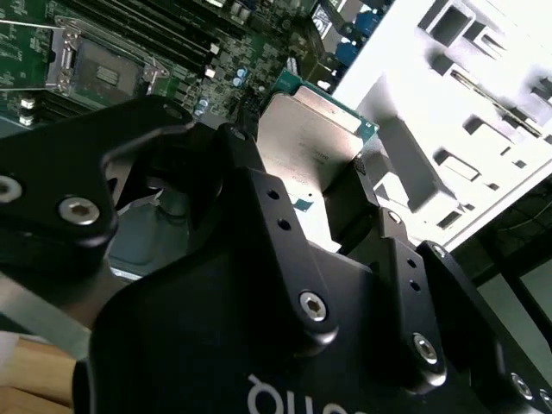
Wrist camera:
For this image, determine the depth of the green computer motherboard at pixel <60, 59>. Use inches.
12.1
